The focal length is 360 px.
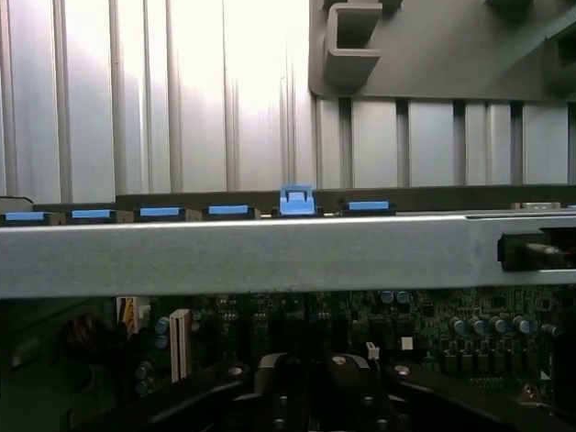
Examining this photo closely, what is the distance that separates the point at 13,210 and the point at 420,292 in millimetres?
266

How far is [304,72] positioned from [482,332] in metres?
0.207

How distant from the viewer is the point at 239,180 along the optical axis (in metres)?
0.249

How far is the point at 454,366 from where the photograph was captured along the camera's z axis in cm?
22.8

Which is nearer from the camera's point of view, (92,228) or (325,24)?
(92,228)

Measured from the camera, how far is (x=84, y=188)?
247mm

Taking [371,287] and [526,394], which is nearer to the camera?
[371,287]

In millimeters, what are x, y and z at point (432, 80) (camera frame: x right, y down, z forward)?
(99, -93, 247)

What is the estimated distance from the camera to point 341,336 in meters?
0.230

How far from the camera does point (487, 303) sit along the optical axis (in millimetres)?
232

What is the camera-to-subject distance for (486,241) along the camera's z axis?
8.3cm

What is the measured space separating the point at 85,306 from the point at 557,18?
0.351 meters

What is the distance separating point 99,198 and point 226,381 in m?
0.199

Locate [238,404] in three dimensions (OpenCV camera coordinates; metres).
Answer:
(-0.013, 0.050, 0.094)

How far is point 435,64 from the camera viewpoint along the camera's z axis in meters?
0.247

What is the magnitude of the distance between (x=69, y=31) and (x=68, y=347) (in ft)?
0.691

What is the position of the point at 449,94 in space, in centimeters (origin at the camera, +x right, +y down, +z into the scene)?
(11.1, -8.3, 24.7)

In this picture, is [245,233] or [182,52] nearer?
[245,233]

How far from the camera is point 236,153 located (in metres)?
0.249

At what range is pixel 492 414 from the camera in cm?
7.8
